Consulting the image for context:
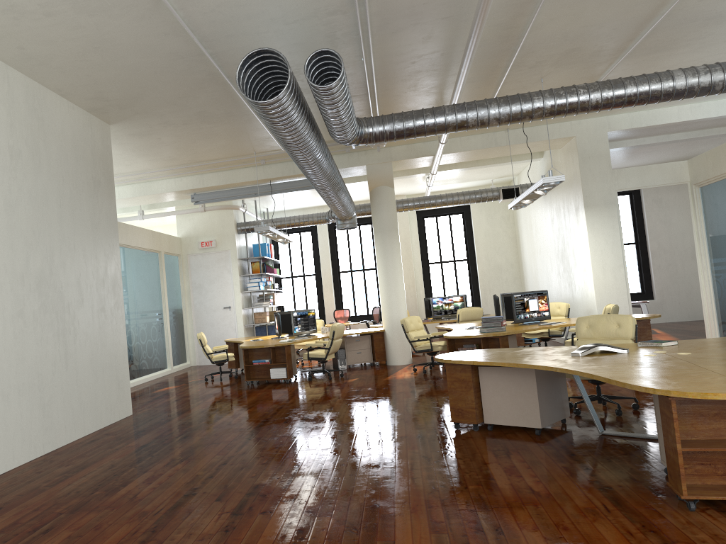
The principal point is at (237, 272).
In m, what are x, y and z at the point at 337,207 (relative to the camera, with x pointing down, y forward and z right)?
(-1.32, 12.97, 2.07)

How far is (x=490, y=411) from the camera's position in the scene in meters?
6.30

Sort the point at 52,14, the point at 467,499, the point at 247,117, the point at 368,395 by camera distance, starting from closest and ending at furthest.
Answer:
the point at 467,499 < the point at 52,14 < the point at 368,395 < the point at 247,117

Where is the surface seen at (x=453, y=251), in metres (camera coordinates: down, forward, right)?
(-0.64, 19.28, 6.62)

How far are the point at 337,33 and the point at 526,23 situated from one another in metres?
2.24

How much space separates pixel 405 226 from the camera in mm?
19121

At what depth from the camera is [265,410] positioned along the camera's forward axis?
875cm

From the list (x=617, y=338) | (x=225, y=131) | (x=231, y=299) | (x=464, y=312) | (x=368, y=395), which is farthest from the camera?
(x=231, y=299)

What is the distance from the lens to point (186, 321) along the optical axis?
1697 cm

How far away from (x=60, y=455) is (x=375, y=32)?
5.93 meters

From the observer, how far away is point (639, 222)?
1795 cm

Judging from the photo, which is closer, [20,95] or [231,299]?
[20,95]

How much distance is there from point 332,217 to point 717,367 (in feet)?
38.6

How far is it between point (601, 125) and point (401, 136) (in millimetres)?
6343

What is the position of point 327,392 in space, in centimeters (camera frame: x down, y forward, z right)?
(191, 999, 143)

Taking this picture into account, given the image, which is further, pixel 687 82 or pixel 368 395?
pixel 368 395

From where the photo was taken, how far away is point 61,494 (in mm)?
5384

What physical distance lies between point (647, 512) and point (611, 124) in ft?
33.1

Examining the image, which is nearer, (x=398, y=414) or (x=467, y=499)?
(x=467, y=499)

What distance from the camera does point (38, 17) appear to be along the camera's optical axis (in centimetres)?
611

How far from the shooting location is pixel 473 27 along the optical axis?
6294mm

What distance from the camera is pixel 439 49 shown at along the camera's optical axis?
25.7ft

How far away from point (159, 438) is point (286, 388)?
12.6 ft
